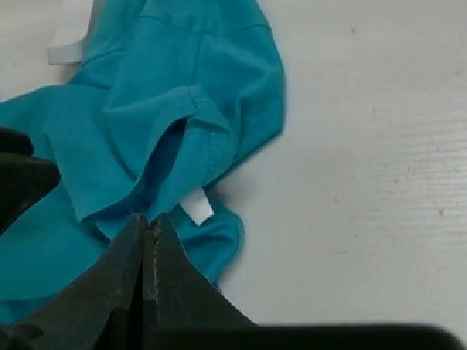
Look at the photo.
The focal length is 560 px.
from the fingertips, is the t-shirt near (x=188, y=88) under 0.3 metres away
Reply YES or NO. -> YES.
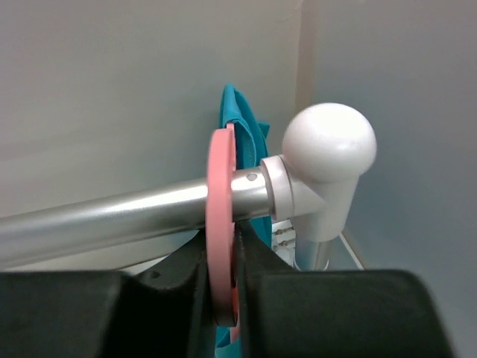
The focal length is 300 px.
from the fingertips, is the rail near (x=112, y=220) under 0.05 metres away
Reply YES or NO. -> NO.
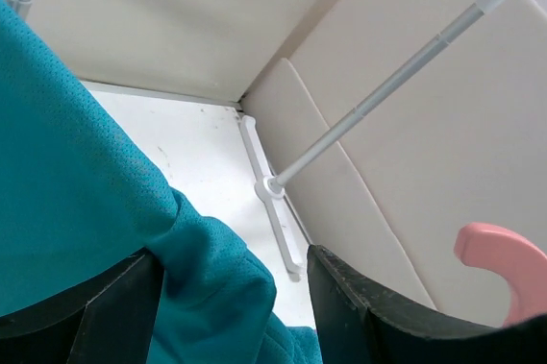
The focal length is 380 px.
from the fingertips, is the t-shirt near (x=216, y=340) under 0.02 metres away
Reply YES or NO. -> NO.
